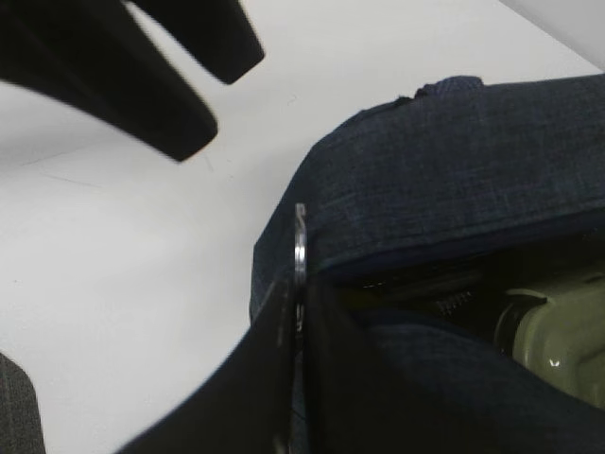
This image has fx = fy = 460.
Of the two, the lunch box at pixel (558, 341) and the spot at pixel (108, 425), which one is farther back?
The spot at pixel (108, 425)
Depth reading at the spot at pixel (256, 216), in centimeters? Don't use digits.
Thirty-seven centimetres
Find the real distance, not the image one, between the lunch box at pixel (558, 341) and the spot at pixel (256, 216). Use centimeters. Don't use digits.
Twenty-four centimetres
What's the depth of the spot at pixel (220, 256) in this frame, in centimeters? Don't use digits.
Thirty-four centimetres
Tell me: the spot at pixel (25, 170) or the spot at pixel (177, 333), which is nearer the camera?
The spot at pixel (177, 333)
What distance separates the spot at pixel (8, 108) from the camera, in centimeters? Don't use digits.
Forty-five centimetres
Any idea how far the spot at pixel (9, 136) is from the spot at pixel (8, 108), in centimeters? Don't use digits.
Five centimetres
